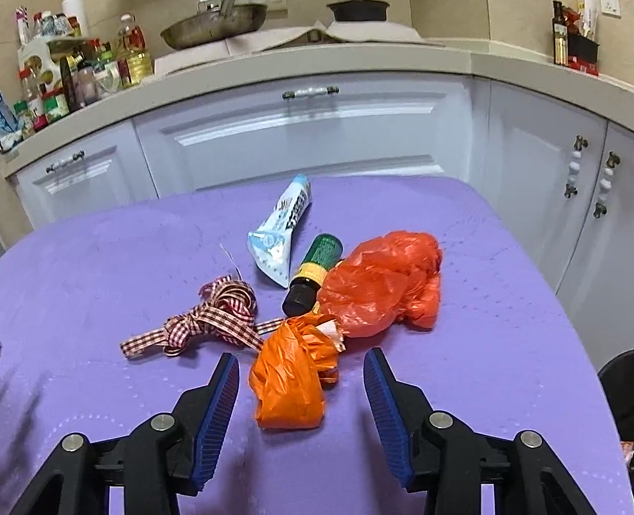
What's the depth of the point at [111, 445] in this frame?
6 centimeters.
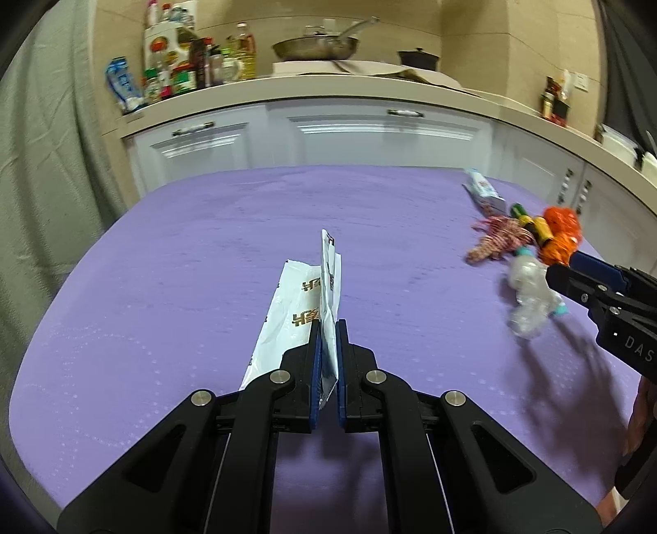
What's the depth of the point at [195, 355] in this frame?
15 centimeters.
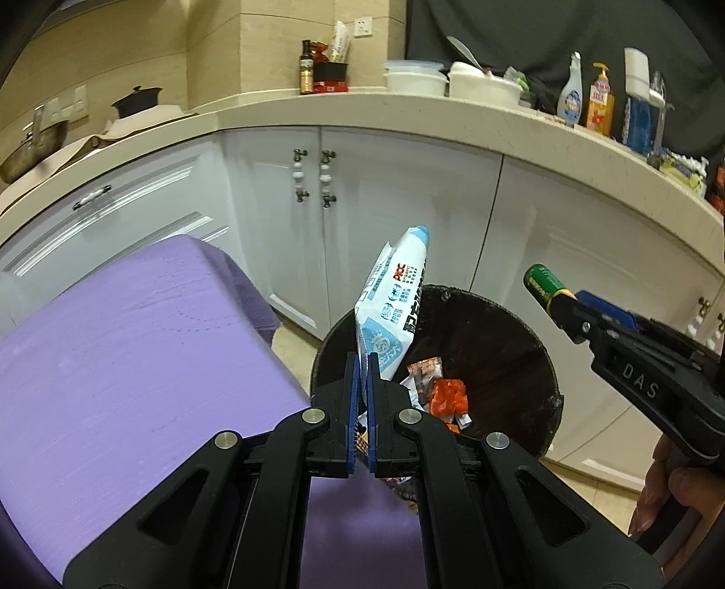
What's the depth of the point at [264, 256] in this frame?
84 centimeters.
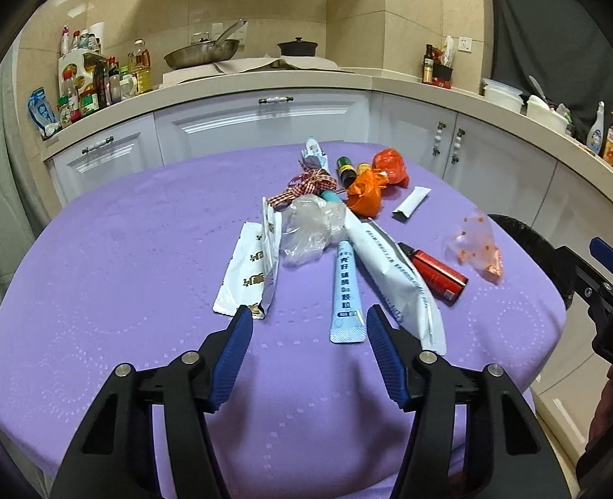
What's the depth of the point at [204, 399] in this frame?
6 centimeters.
